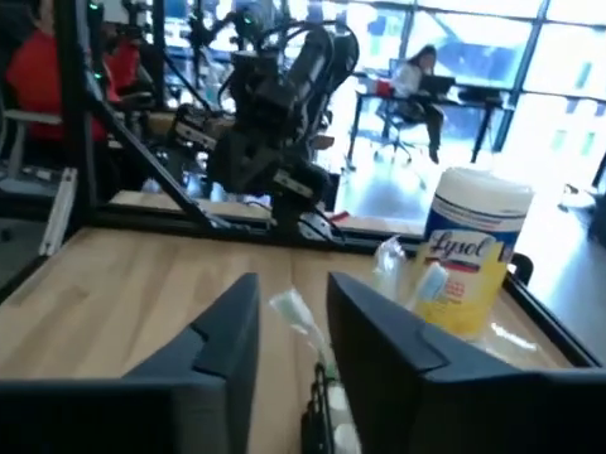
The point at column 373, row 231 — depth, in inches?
The point at column 373, row 231 is at a depth of 30.8 inches.
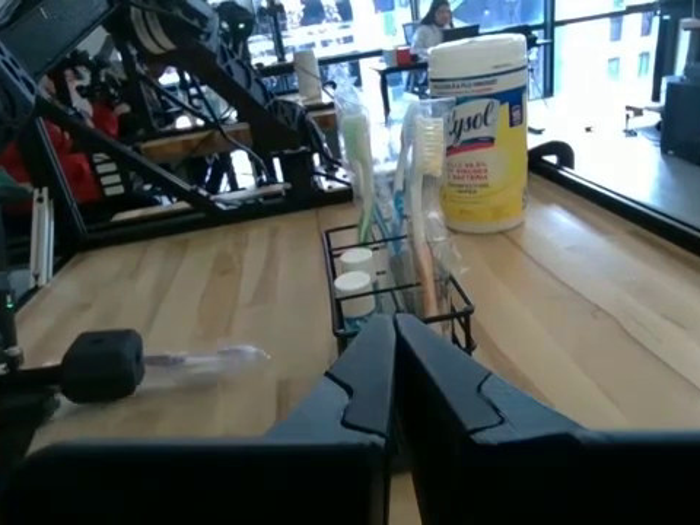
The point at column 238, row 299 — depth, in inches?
The point at column 238, row 299 is at a depth of 19.9 inches.
